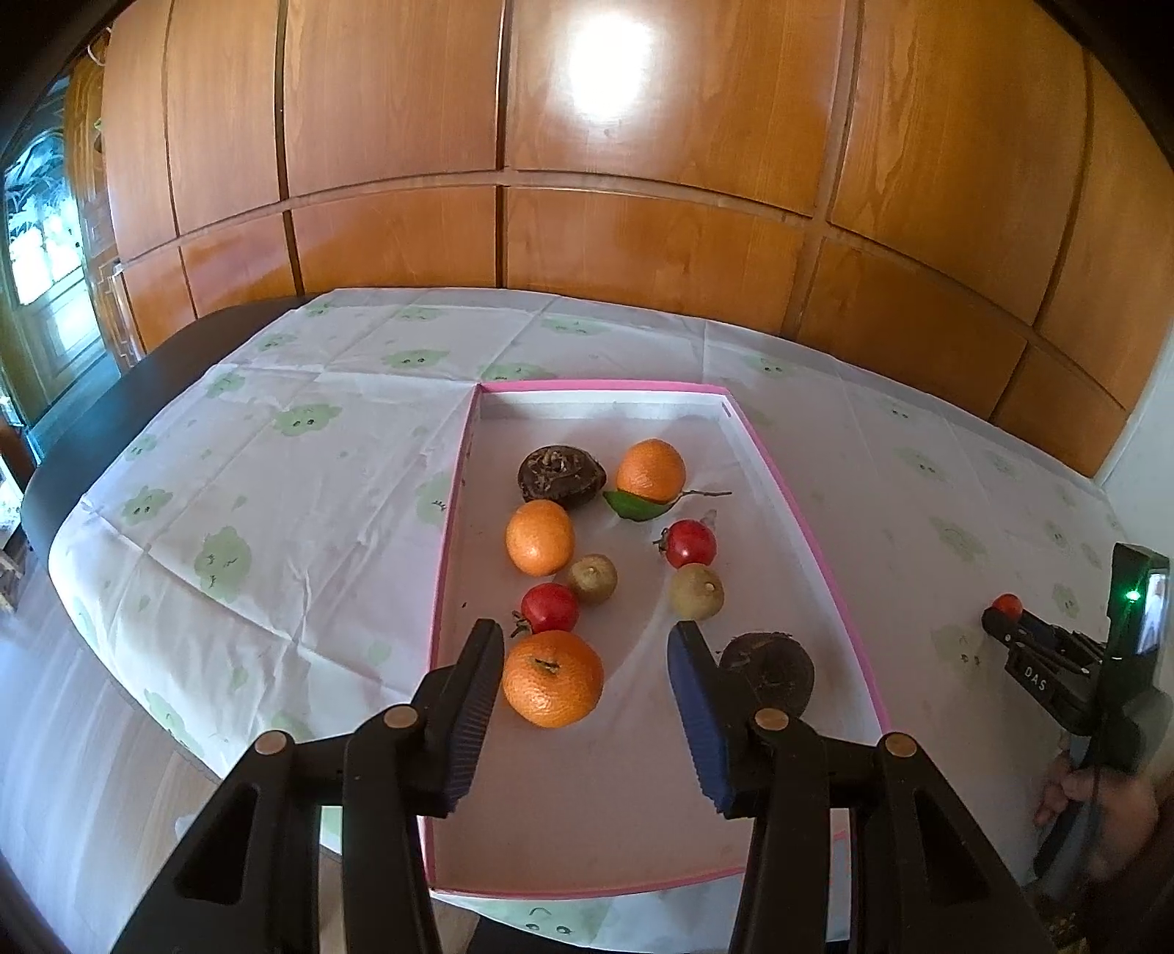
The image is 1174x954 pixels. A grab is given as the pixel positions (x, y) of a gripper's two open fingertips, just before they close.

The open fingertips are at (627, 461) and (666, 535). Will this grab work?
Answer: Yes

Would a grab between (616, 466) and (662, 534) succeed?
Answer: Yes

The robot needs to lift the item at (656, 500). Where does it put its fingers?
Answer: [[578, 516], [695, 471]]

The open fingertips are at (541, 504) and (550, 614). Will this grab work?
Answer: Yes

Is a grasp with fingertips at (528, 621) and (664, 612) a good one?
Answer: No

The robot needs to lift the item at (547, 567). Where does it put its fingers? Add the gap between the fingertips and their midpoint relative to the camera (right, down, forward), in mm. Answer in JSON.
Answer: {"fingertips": [[488, 557], [593, 553]], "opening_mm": 54, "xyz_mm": [-23, 23, 232]}

